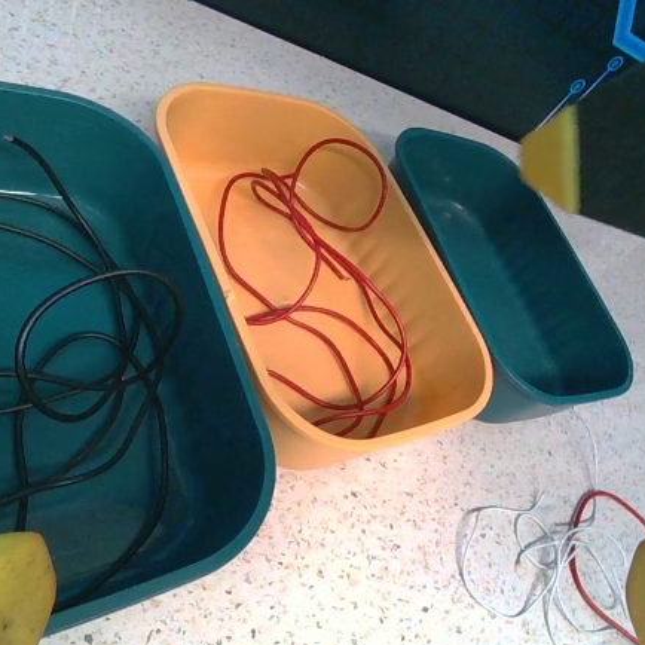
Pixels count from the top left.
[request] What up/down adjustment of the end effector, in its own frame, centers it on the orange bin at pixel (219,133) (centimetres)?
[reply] Go 3.1 centimetres up.
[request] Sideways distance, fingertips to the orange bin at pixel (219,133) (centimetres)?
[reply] Just about 8.0 centimetres to the left.
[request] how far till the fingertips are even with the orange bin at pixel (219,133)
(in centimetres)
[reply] Close to 33.6 centimetres.
